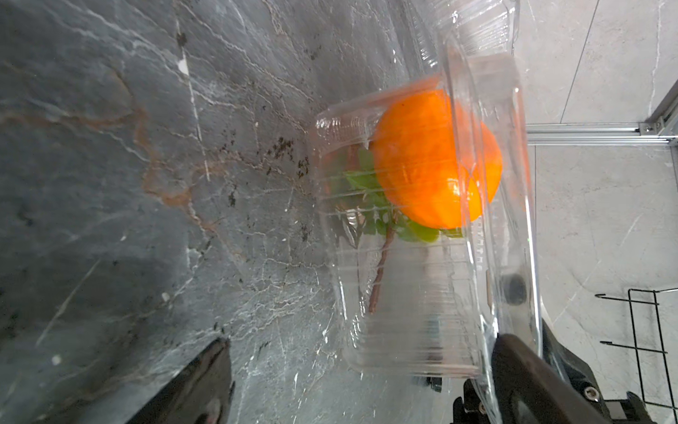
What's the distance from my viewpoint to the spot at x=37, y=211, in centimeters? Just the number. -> 8
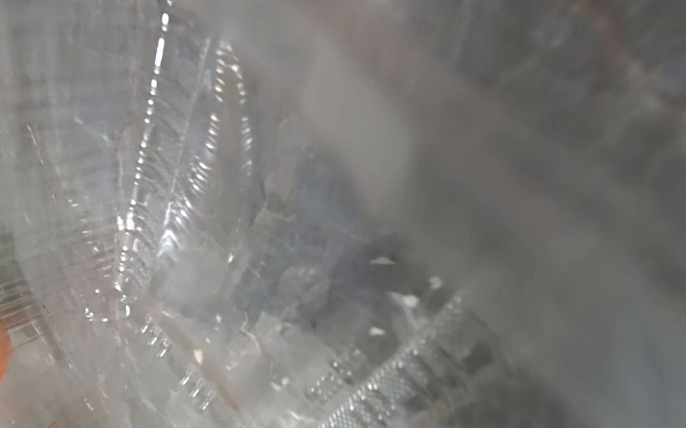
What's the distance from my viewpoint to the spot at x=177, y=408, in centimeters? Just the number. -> 17
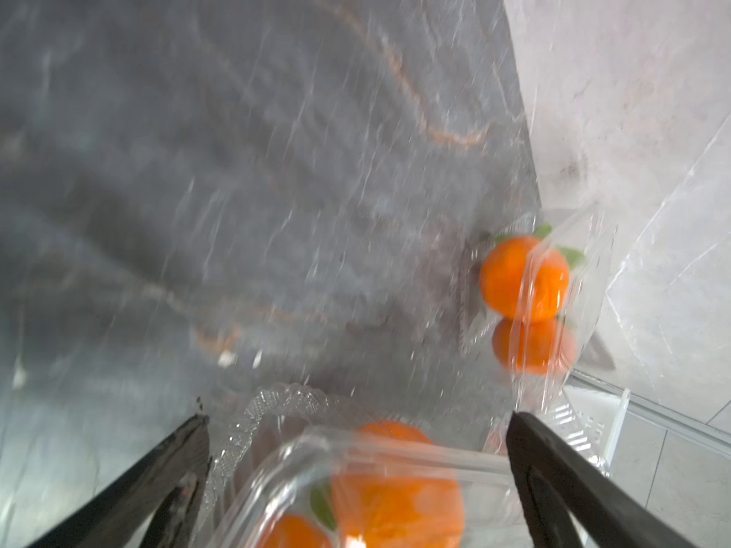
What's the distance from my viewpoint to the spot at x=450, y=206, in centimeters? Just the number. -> 22
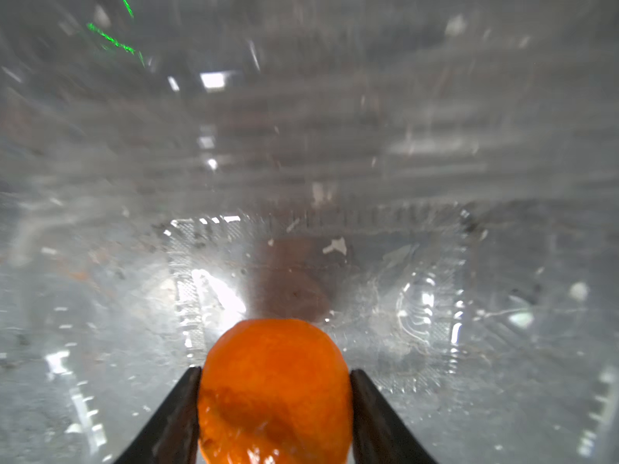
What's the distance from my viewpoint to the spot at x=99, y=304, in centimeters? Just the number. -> 12
